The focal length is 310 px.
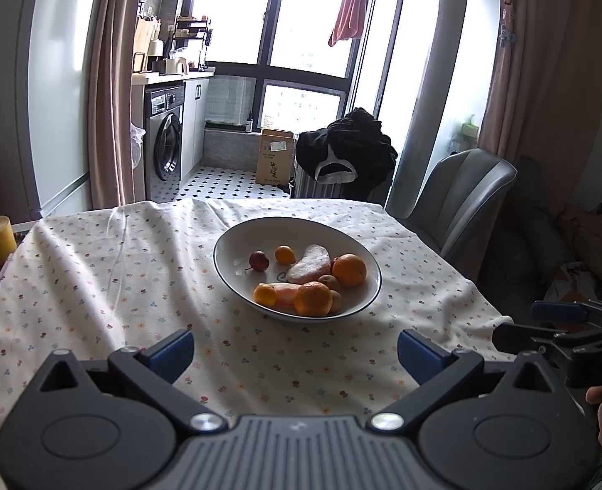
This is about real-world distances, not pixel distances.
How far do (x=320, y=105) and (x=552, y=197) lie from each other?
220.1cm

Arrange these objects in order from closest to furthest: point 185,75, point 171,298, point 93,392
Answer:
point 93,392 < point 171,298 < point 185,75

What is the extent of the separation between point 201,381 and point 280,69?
2.839 meters

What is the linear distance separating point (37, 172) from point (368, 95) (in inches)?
89.71

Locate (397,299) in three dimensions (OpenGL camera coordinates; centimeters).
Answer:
(13.2, -7.4, -40.6)

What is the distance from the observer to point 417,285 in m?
0.438

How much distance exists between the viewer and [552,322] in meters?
0.207

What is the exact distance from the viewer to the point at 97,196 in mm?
1034

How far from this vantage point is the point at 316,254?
420 mm

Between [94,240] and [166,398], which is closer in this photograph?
[166,398]

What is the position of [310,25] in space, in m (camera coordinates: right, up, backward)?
(0.095, 1.970, -2.262)

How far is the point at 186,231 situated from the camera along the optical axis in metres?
0.450

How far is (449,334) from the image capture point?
0.361 m

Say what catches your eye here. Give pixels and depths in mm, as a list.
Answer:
- dark red fruit [258, 260]: 385 mm
- mandarin [312, 299]: 311 mm
- white bowl [260, 230]: 434 mm
- grey chair [463, 213]: 1036 mm

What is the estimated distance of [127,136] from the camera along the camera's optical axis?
110.9 cm

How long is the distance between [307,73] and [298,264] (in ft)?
8.729

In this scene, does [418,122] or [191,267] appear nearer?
[191,267]

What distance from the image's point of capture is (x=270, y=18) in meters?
2.219
